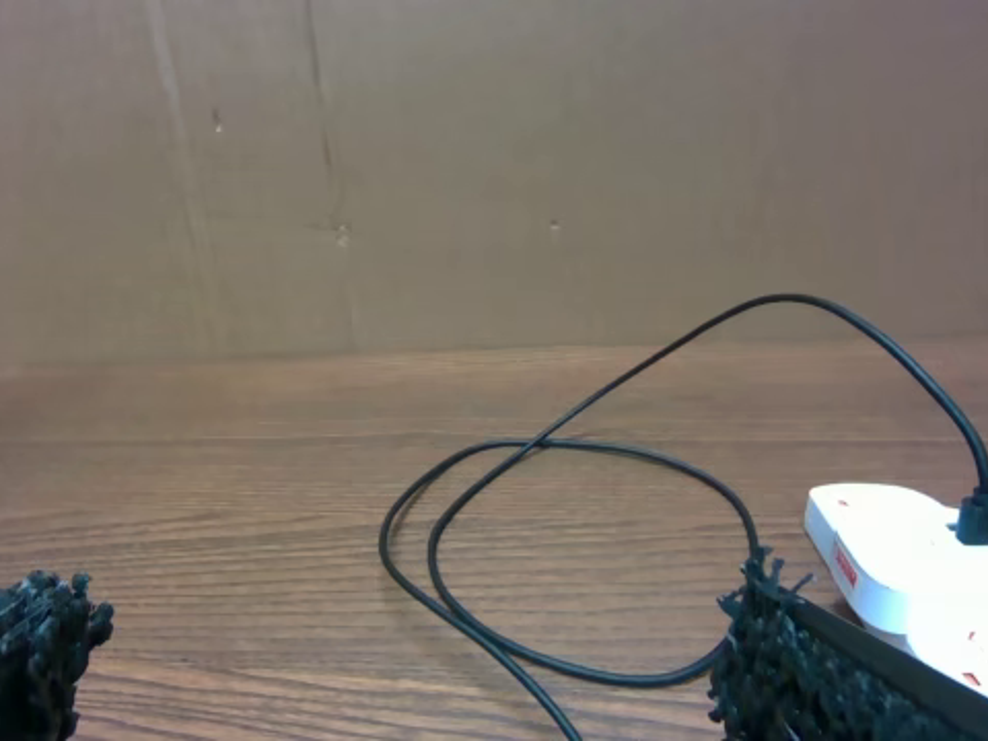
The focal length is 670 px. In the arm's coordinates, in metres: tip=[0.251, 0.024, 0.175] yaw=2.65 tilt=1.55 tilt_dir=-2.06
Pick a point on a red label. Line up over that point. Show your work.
Red label: pixel (840, 556)
Where the gripper would land: below the picture
Error right in the picture ~ 0.178 m
Error up in the picture ~ 0.162 m
Picture right, in the arm's axes = (cos(yaw), sin(yaw)) = (cos(2.65), sin(2.65)) = (-0.882, 0.472)
Picture up, in the arm's axes = (-sin(yaw), cos(yaw)) = (-0.472, -0.882)
Move = error right * picture right + error up * picture up = 0.178 * (-0.882, 0.472) + 0.162 * (-0.472, -0.882) = (-0.233, -0.059) m
New position = tip + move = (0.251, 0.024) + (-0.233, -0.059) = (0.018, -0.035) m
Distance to move = sqrt((-0.233)**2 + (-0.059)**2) = 0.240 m
Already lined up (within 0.02 m)? 0.240 >= 0.02, so no
